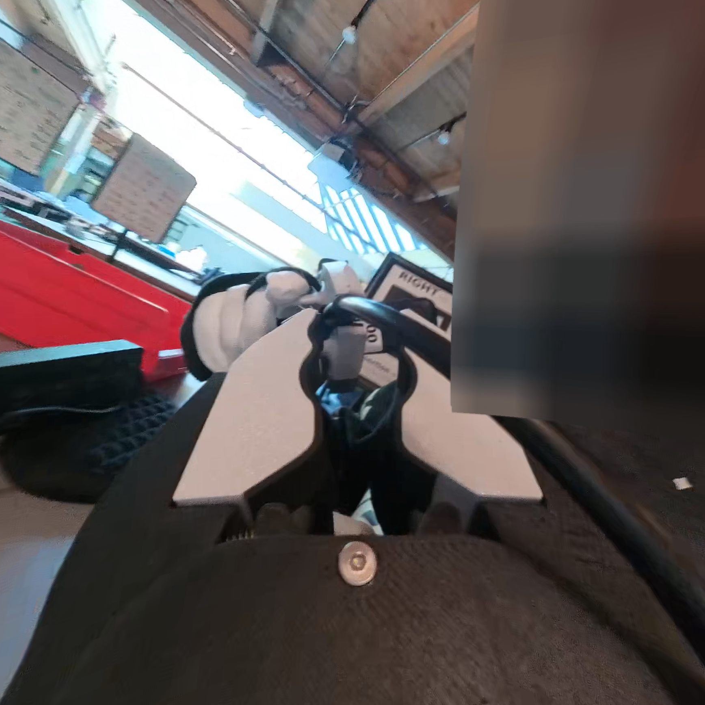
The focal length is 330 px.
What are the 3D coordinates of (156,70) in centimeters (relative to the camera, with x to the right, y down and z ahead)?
(-266.1, -386.6, 433.7)

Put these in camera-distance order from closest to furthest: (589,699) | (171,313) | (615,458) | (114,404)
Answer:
(589,699), (615,458), (114,404), (171,313)

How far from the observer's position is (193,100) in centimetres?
448.2

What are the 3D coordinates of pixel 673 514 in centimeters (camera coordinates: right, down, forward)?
(16.9, 8.4, 17.2)

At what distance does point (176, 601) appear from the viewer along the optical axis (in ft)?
0.157

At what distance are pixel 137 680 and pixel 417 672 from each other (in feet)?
0.110

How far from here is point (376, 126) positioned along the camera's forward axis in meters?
3.900

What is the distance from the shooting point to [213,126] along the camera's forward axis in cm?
469.3

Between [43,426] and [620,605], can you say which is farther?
[43,426]

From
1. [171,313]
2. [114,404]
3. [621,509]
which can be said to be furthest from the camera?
[171,313]

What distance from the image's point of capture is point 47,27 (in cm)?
463.8

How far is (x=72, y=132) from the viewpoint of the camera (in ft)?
15.720

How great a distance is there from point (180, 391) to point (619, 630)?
0.493m

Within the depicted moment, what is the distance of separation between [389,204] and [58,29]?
5.422 meters

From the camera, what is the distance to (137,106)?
15.305ft

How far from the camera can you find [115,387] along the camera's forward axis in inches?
11.02

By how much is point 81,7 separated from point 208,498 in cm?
720.6

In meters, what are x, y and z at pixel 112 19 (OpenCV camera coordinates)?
(-3.189, -4.457, 4.217)

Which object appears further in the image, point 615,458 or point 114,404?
point 114,404

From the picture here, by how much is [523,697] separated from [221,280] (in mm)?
240

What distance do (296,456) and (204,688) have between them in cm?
3.5

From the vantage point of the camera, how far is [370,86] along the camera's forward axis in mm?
3343
